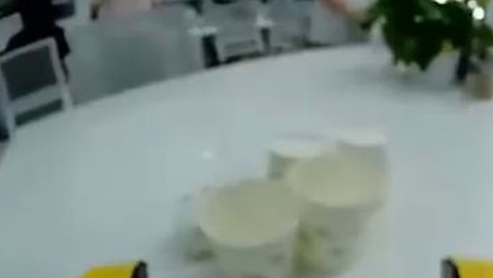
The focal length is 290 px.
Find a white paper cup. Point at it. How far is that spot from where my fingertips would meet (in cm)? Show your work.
Where the fingertips would meet: at (281, 252), depth ≈ 12.4 cm
White paper cup: at (249, 219), depth ≈ 18.9 cm
Ahead = object depth - fingertip depth = 18.9 - 12.4 = 6.5 cm
Right of the fingertips ≈ -2.3 cm
Down from the fingertips ≈ 0.3 cm
Straight-line distance = √(ahead² + right² + down²) = √(6.5² + (-2.3)² + 0.3²) = 6.9 cm
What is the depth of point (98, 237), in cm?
26.8
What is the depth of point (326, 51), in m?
1.195
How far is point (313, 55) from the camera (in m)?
1.113
